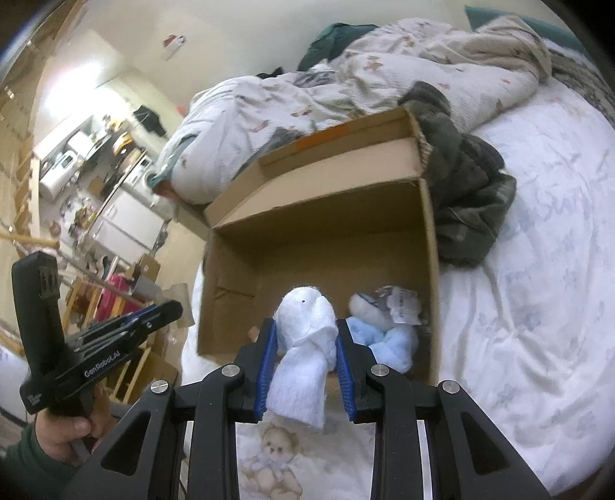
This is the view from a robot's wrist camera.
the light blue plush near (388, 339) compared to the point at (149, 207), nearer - the light blue plush near (388, 339)
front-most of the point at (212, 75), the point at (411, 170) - the point at (411, 170)
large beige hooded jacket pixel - no large beige hooded jacket visible
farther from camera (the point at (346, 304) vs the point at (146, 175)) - the point at (146, 175)
